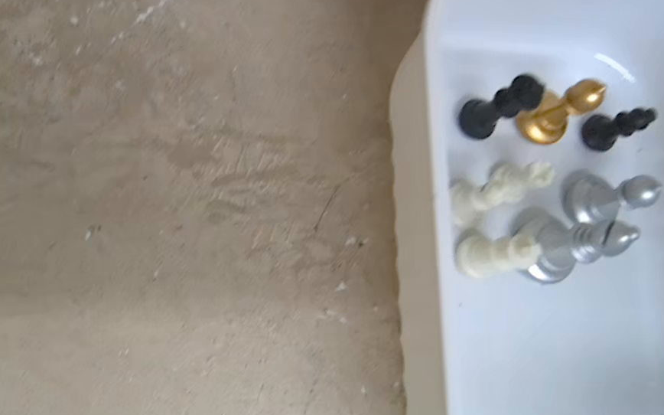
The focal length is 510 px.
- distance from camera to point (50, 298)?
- 0.197 metres
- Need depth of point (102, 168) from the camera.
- 0.211 metres
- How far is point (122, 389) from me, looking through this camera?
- 0.199 metres
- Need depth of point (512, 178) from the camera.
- 0.242 metres
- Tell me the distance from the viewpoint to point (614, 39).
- 0.271 metres
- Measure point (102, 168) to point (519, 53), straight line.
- 0.204 metres
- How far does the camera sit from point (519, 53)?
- 0.269 metres
